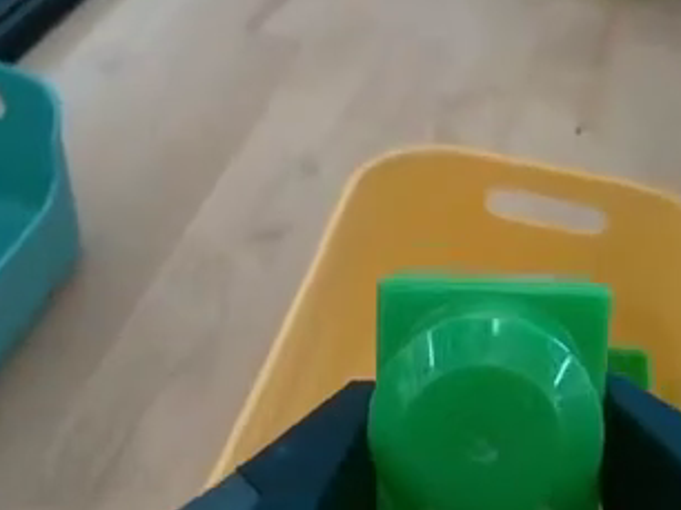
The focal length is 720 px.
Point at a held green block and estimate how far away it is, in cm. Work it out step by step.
Pixel: (484, 415)
Endpoints: (376, 482), (599, 491)
Size in pixels = sqrt((599 - 376)**2 + (491 - 482)**2) = 223 px
Physical size ~ 2.8 cm
Depth = focal length * physical size / size in pixels = 720 * 2.8 / 223 = 9.0 cm
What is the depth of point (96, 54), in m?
0.435
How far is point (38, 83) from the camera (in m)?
0.290
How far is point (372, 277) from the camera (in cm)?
28.8
